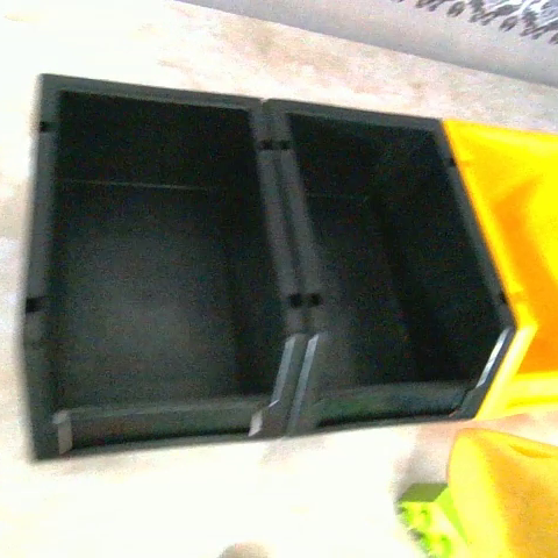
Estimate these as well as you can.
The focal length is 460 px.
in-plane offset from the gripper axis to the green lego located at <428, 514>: 0.112 m right, 0.148 m down.
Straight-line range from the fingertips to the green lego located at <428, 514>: 0.209 m.
